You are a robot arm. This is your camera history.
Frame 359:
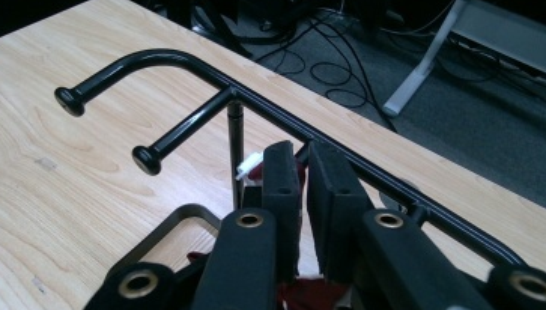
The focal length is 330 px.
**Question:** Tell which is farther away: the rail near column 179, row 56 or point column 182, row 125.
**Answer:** That's the rail near column 179, row 56.

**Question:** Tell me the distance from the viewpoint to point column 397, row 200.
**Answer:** Approximately 12.0 centimeters.

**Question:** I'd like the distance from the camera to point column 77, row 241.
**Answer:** It's 28.5 centimeters away.

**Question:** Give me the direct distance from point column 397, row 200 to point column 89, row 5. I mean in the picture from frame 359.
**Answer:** ~57.6 centimeters

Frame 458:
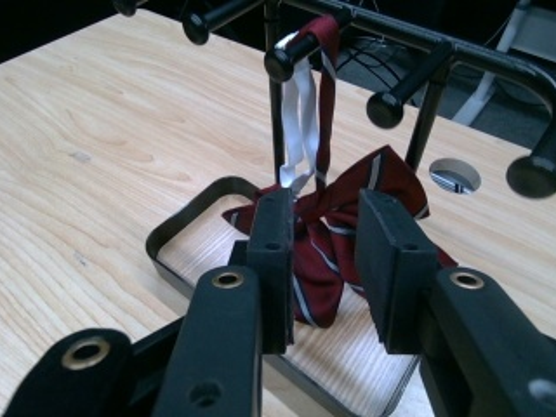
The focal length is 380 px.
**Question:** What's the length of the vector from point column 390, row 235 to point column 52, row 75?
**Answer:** Looks like 52.9 centimeters.

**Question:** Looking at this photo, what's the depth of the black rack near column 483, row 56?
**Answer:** Maybe 13.5 centimeters.

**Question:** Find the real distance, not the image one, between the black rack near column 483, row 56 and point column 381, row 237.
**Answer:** Straight line: 9.8 centimeters.

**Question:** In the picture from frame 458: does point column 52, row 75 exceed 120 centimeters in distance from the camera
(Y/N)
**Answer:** N.

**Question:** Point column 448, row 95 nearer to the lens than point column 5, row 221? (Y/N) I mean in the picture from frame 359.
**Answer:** N.

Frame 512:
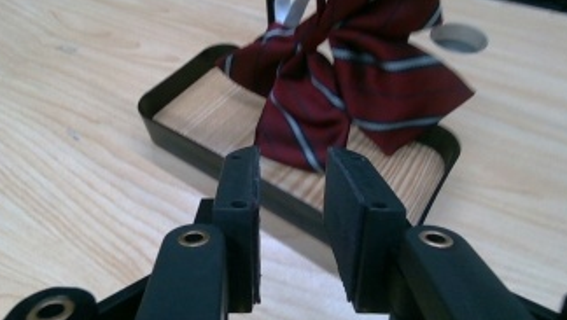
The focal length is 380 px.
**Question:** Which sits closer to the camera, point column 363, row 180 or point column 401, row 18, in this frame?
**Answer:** point column 363, row 180

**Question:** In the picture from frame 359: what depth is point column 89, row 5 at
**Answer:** Looks like 51.4 centimeters.

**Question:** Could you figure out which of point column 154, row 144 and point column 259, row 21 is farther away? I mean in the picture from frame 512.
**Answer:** Probably point column 259, row 21.

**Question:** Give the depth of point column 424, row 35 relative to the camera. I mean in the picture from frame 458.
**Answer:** 14.6 centimeters or so.

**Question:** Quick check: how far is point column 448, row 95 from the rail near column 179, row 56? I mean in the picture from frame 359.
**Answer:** ~157.3 centimeters

